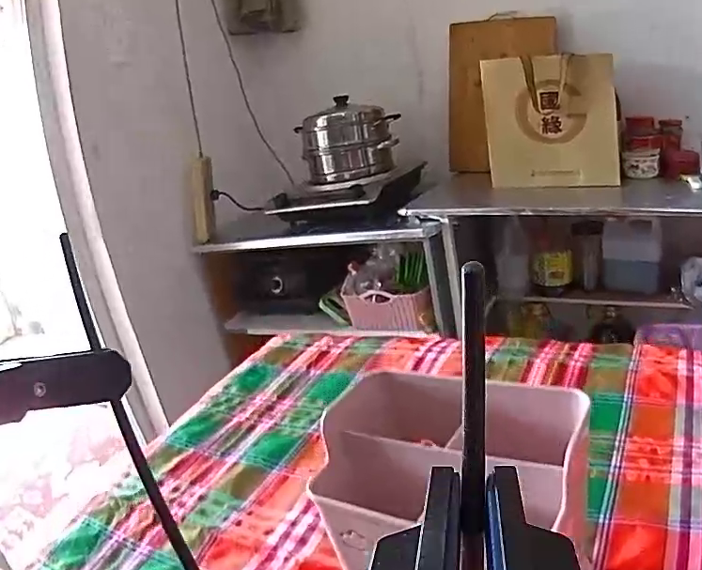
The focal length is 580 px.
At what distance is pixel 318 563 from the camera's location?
396 millimetres

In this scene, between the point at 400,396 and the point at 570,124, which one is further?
the point at 570,124

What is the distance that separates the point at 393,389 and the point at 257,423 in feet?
0.93

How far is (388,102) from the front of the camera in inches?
67.72

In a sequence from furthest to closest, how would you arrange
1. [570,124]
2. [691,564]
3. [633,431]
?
[570,124]
[633,431]
[691,564]

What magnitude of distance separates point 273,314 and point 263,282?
104 mm

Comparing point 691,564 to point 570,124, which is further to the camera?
point 570,124

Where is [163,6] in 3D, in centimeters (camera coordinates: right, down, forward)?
(-55.4, -78.0, 143.7)

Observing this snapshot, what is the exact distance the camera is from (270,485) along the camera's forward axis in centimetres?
50.0

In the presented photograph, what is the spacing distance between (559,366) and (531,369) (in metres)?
0.03

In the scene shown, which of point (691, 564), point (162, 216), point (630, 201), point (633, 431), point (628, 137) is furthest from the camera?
point (162, 216)

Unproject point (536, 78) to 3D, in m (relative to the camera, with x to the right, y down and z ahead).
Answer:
(0.407, -0.486, 1.229)

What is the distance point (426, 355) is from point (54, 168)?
1.15 meters

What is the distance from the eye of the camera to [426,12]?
61.69 inches

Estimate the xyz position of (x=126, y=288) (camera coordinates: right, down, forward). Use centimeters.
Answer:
(-59.6, -0.1, 145.0)

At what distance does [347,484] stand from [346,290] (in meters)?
1.15

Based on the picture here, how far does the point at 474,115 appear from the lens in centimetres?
156.0

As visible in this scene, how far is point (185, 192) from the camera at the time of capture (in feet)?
5.21

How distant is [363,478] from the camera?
0.35 meters

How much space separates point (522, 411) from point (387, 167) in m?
1.27

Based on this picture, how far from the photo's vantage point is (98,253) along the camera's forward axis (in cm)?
141.5

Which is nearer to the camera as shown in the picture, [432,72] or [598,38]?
[598,38]

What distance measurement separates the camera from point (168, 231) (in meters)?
1.55
